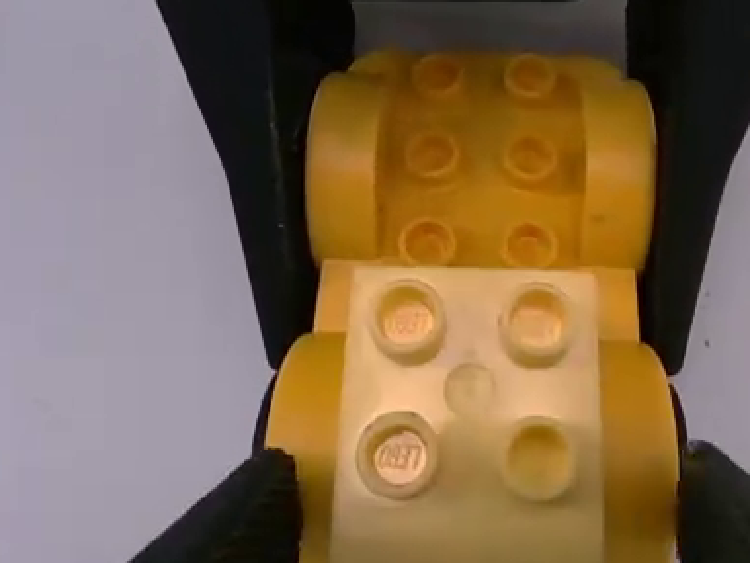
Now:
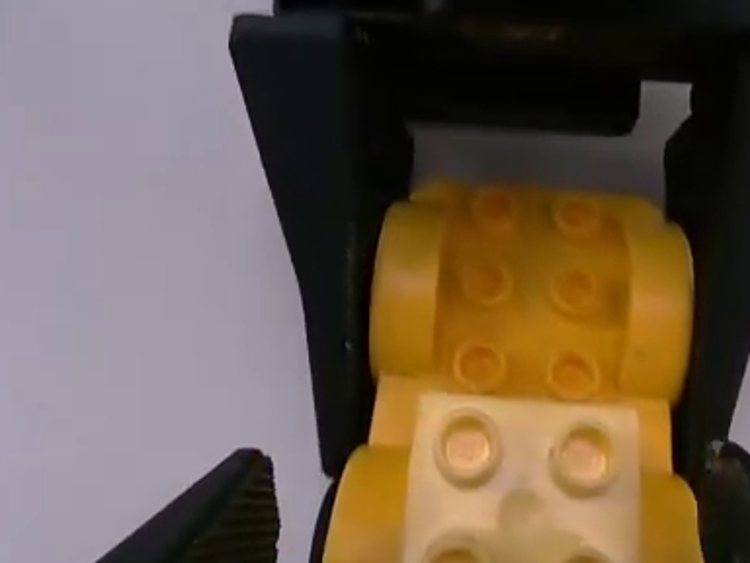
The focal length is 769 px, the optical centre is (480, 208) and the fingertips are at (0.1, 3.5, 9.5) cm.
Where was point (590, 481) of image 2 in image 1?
[544, 348]
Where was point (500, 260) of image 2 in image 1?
[448, 130]
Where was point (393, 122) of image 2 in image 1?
out of view
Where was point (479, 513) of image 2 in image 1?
[422, 388]
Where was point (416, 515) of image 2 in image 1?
[354, 393]
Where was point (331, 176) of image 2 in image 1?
[246, 40]
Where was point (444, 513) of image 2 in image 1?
[383, 390]
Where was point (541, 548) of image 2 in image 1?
[491, 420]
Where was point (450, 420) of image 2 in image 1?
[386, 292]
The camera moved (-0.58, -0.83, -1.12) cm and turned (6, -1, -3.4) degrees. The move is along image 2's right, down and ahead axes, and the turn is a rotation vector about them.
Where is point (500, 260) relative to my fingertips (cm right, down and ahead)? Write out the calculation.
Match in image 1: (448, 130)
Lens distortion: small
Corrected for the turn = (448, 130) rotated by (-6, 1, 3.4) degrees = (464, 209)
Parallax in y = 209 - 260 = -51 px
Pixels from centre = 209 - 208 = 1 px
Depth = (focal length · move down - pixels from centre · move ahead) / parallax = (769 · (-0.83) - 1 · (-1.12)) / (-51) = (-638.27 - (-1.12)) / (-51) = -637.15 / (-51) = 12.5 cm
Right of the camera = (x - centre x) · depth / focal length = (500 - 480) · 12.5 / 769 = 0.3 cm
Down from the camera = (y - centre y) · depth / focal length = (260 - 208) · 12.5 / 769 = 0.8 cm
Offset = (right, down, depth) - fingertips = (0.3, 0.8, 12.5) - (0.1, 3.5, 9.5) = (0.2, -2.7, 3.0) cm
If I closed now, would that point be between the fingertips? no
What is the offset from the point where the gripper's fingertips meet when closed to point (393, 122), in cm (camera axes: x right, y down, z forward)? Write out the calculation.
Match in image 1: out of view, so can't triangulate
Depth by eye ≈ 14.9 cm
Right of the camera = (x - centre x) · depth / focal length = (393 - 480) · 14.9 / 769 = -1.7 cm
Down from the camera = (y - centre y) · depth / focal length = (122 - 208) · 14.9 / 769 = -1.7 cm
Offset = (right, down, depth) - fingertips = (-1.7, -1.7, 14.9) - (0.1, 3.5, 9.5) = (-1.8, -5.2, 5.4) cm
If I closed now, would that point be between the fingertips? no
